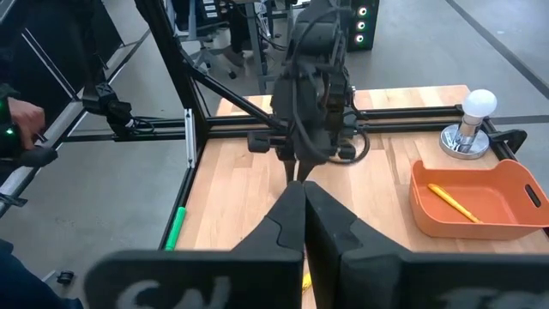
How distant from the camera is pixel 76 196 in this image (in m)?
1.773

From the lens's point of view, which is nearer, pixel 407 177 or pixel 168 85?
pixel 407 177

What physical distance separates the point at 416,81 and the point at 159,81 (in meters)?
2.212

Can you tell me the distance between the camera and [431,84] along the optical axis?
2.107 meters

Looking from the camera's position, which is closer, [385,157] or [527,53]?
[385,157]

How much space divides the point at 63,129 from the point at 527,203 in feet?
9.074

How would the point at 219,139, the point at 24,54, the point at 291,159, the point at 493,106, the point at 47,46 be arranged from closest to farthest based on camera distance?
1. the point at 291,159
2. the point at 493,106
3. the point at 219,139
4. the point at 24,54
5. the point at 47,46

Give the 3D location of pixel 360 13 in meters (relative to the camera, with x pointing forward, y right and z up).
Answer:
(2.300, 0.754, 1.157)

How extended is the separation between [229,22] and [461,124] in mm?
1795

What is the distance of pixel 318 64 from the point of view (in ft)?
1.197

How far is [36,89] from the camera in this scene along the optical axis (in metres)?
2.126

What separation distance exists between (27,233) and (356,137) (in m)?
1.957

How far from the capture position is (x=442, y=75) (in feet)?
7.143

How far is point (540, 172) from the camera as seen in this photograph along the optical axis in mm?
1479

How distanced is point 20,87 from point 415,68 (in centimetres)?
306.7

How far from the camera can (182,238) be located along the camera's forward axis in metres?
0.576

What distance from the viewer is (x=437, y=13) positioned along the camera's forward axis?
293.9cm

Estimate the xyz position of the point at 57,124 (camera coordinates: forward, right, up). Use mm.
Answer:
(2261, -1767, 226)

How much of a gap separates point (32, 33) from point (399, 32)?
10.527 feet

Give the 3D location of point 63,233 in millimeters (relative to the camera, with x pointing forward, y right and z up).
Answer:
(1589, -1203, -475)

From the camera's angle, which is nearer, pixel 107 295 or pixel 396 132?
pixel 107 295

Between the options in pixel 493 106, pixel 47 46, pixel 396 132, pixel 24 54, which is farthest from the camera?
pixel 47 46

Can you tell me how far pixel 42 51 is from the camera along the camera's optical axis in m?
2.169
